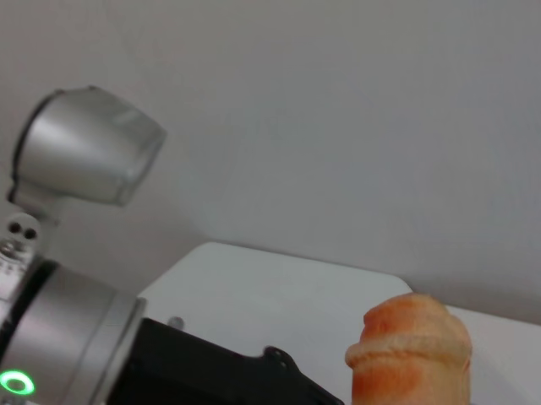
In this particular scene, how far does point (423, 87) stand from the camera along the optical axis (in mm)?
371

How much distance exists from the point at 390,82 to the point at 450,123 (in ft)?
0.174

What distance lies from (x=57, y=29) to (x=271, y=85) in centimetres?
27.5

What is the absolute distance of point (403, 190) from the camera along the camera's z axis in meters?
0.448

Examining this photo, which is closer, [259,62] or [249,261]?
[259,62]

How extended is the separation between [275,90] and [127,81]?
0.198 m

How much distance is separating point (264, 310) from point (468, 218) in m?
0.256

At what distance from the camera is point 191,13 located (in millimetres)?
449

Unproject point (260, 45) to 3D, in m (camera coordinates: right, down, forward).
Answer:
(-0.013, -0.132, 0.430)

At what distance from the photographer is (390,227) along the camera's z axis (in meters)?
0.488

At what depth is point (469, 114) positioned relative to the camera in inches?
14.35

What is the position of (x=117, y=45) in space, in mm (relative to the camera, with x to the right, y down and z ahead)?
(-165, -164, 534)

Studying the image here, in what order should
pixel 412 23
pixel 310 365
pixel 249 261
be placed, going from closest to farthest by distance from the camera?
pixel 412 23
pixel 310 365
pixel 249 261

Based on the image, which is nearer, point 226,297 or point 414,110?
point 414,110

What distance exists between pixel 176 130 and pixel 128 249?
38.7 centimetres

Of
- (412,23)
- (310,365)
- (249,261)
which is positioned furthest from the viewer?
(249,261)

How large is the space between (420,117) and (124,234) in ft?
1.987

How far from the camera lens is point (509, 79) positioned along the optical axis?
0.333 m

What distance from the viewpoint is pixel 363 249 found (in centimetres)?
53.2

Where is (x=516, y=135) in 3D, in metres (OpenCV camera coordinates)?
(0.165, -0.047, 0.356)

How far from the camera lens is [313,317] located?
0.534 m

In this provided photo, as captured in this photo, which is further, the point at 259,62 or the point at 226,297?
the point at 226,297

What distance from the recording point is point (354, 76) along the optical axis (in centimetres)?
39.9
